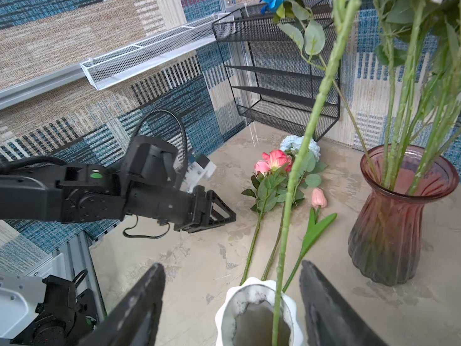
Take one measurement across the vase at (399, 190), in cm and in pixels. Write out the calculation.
True size ≈ 22.4 cm
Opposite edges: (361, 272), (421, 147)
Size in the image = √((421 − 361)² + (272 − 147)²) = 139 px
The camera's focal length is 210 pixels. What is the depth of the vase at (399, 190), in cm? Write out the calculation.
Distance = focal length × true size ÷ size in the image = 210 × 22.4 ÷ 139 = 33.8 cm
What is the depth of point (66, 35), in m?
0.507
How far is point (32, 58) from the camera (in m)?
0.483
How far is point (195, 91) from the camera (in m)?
0.772
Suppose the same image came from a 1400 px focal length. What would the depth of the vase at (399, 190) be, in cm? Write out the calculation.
Distance = focal length × true size ÷ size in the image = 1400 × 22.4 ÷ 139 = 225.6 cm
